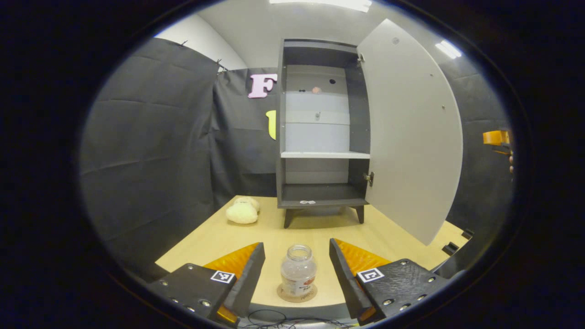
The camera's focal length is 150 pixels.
Question: Does the point at column 181, row 147 lie farther from the camera than the point at column 269, row 115?
Answer: No.

Question: Estimate the camera's range to the point at column 172, row 169. Measure in cm. A rough figure will do. Leave out the unit.
Answer: 75

Question: What is the true 3D distance from the point at column 266, row 192 to the point at column 279, row 148, in cm? A rough figure will do. Leave out the unit.
Answer: 77

Question: What is the depth value of the point at column 174, row 221, in cm? A rough figure will do. Leave out the unit.
Answer: 69

Question: What's the camera's distance to the point at column 279, row 148, in cm? A rough figure will do. Leave out the unit.
Answer: 53

